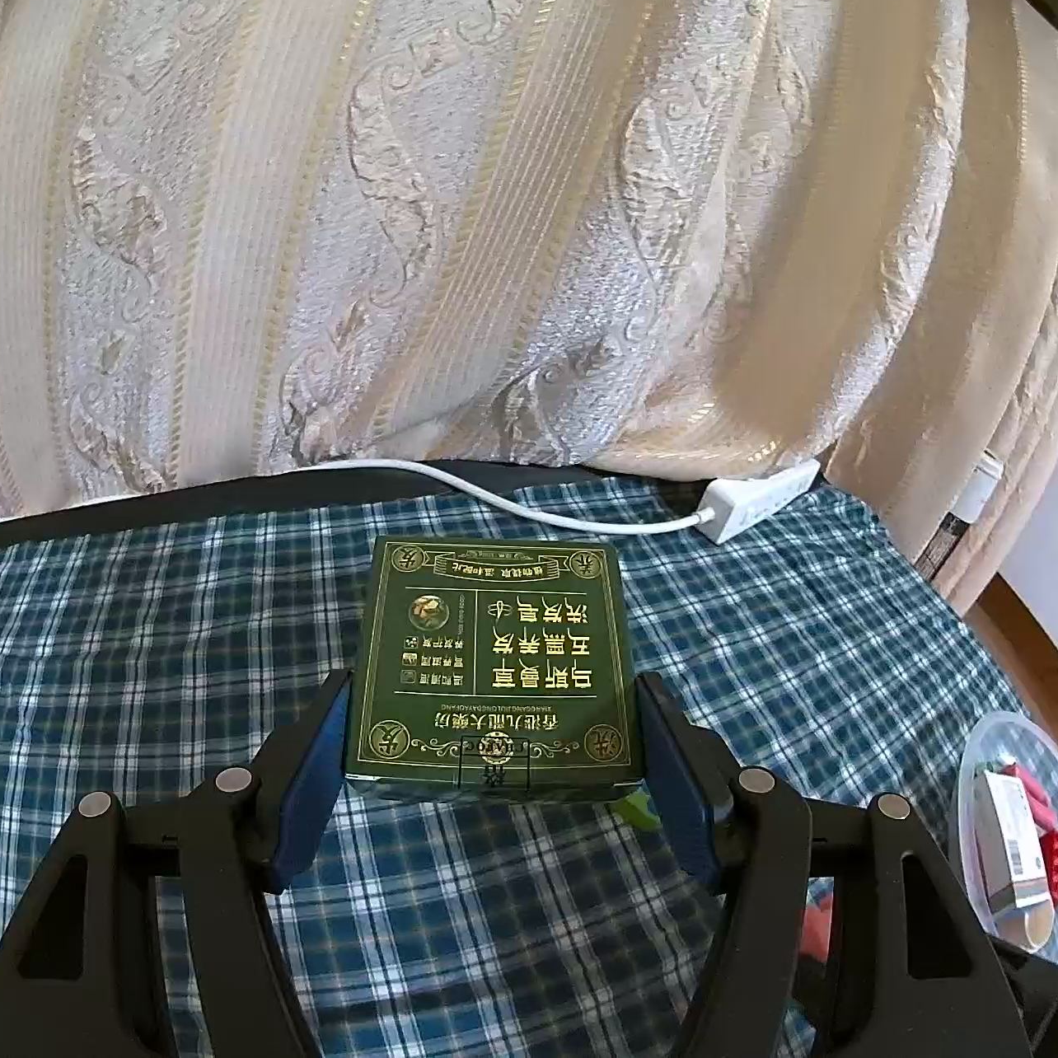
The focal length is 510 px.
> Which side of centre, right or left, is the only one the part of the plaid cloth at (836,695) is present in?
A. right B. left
A
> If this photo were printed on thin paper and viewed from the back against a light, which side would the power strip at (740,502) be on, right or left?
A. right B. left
B
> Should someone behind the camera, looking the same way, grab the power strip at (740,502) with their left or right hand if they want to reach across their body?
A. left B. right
A
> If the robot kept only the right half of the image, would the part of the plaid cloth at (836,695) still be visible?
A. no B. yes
B
